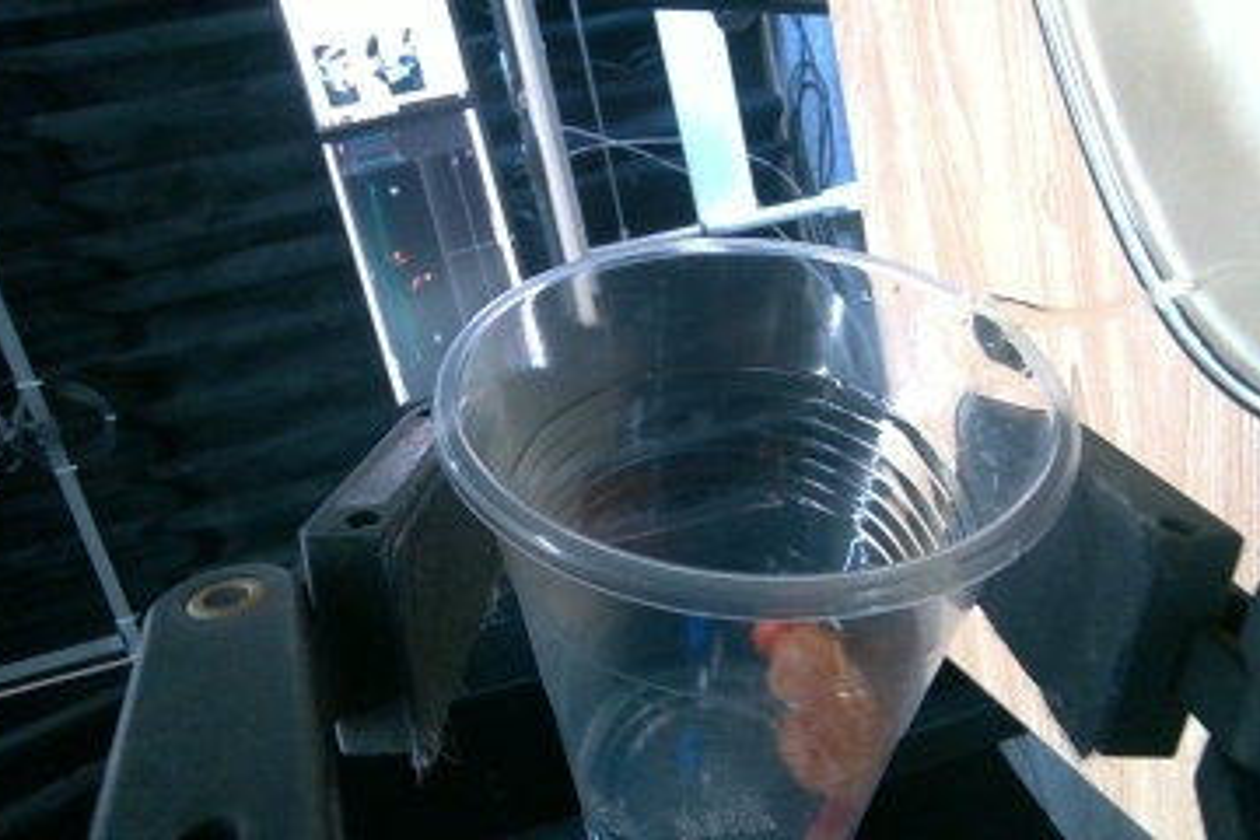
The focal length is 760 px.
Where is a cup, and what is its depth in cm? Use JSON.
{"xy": [757, 432], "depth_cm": 12.7}
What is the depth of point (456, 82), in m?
1.803
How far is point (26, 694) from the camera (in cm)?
212.3
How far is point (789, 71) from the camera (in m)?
2.062
